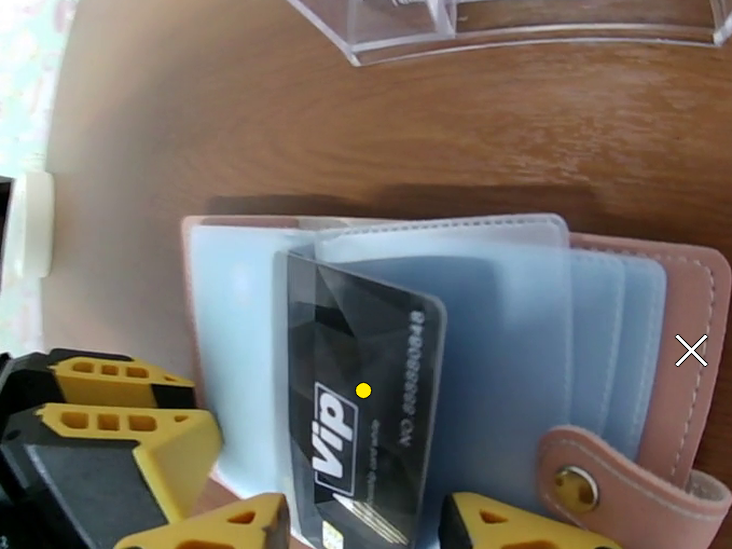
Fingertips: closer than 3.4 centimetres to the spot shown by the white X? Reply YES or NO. NO
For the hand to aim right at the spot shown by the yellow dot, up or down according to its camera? up
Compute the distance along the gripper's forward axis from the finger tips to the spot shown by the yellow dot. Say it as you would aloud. one centimetre
